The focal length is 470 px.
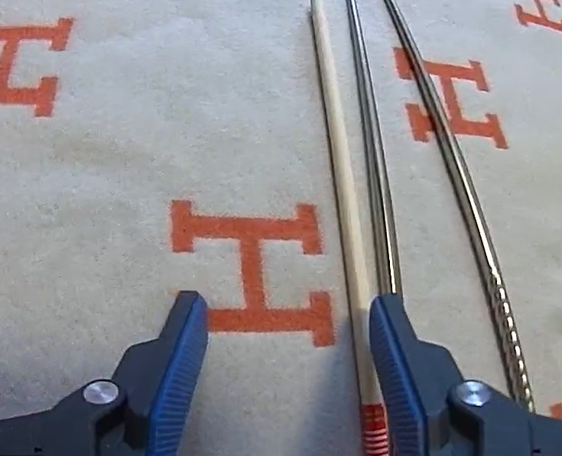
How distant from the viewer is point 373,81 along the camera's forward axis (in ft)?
0.608

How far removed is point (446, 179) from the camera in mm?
177

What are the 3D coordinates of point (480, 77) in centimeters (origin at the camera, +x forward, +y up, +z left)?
(20.1, 6.9, -9.4)

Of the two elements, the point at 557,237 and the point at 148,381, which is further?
the point at 557,237

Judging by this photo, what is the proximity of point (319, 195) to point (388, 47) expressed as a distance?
0.082 meters

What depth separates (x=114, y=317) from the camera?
135 mm

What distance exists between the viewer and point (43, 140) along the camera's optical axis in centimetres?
14.7

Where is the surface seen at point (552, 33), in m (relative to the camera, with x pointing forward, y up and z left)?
(0.230, 0.112, -0.162)

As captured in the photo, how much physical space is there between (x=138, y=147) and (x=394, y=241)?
0.093m

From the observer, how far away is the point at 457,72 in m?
0.198

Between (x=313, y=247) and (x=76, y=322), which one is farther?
(x=313, y=247)

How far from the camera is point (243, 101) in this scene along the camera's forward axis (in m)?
0.168

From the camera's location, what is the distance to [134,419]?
7.8cm

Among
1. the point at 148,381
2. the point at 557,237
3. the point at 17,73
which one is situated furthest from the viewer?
the point at 557,237

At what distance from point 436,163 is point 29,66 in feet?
0.536

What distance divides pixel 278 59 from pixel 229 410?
12.9 centimetres

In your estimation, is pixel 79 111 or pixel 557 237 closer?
pixel 79 111

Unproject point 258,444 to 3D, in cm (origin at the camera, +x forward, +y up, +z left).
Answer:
(13.2, -6.5, 0.7)

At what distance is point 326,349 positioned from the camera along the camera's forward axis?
14.5 cm

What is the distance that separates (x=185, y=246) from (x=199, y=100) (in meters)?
0.055

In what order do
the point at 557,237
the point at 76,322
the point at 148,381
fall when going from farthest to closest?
1. the point at 557,237
2. the point at 76,322
3. the point at 148,381

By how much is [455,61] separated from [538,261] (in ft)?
0.325

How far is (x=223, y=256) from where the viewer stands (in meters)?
0.148
